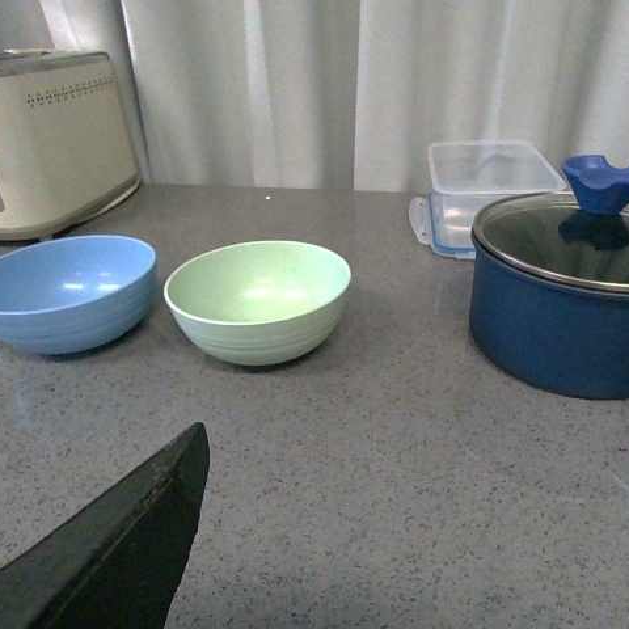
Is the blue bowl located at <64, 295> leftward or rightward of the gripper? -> The answer is left.
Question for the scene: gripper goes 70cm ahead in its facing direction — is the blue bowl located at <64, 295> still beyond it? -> no
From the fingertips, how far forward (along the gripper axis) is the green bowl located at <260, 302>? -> 30.0cm more.
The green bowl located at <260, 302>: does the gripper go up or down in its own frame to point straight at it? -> Move down.
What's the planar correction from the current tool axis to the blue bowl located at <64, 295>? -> Move the gripper 26.4cm left and 12.8cm down.
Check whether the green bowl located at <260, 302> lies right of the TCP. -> no
